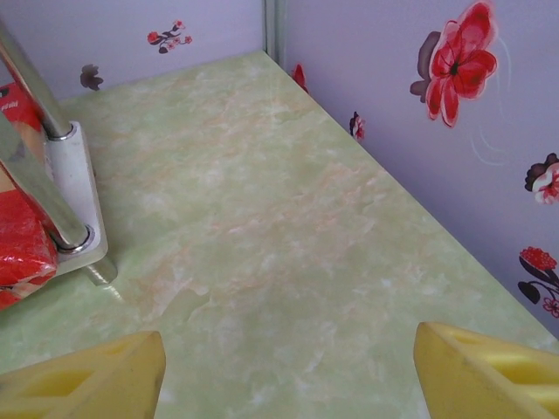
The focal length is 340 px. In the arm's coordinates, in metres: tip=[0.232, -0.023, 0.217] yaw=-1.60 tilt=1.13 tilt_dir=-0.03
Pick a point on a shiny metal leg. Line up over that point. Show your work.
Shiny metal leg: at (101, 272)
Spot straight below the gripper: below the picture
Gap right in the picture: about -0.176 m
Gap up in the picture: about 0.129 m
Picture right, in the arm's axes = (cos(yaw), sin(yaw)) = (cos(-1.60), sin(-1.60)) = (-0.029, -1.000)
Picture up, in the arm's axes = (-sin(yaw), cos(yaw)) = (1.000, -0.029)
Move = gap right * picture right + gap up * picture up = -0.176 * (-0.029, -1.000) + 0.129 * (1.000, -0.029) = (0.134, 0.172) m
Goal = tip + move = (0.232, -0.023) + (0.134, 0.172) = (0.366, 0.149) m
Length of the move = sqrt(0.134^2 + 0.172^2) = 0.218 m
Lined up already (within 0.02 m)? 0.218 >= 0.02, so no
